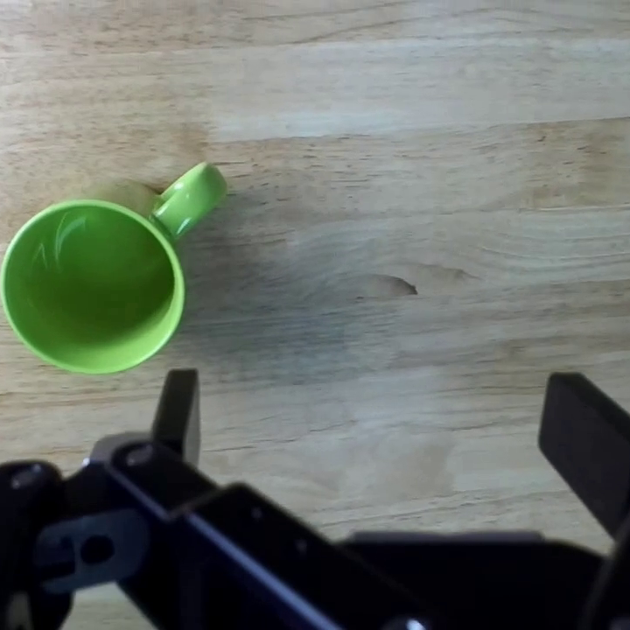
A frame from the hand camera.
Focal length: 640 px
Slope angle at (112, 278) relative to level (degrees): 6
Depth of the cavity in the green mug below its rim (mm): 93
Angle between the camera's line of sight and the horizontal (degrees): 69
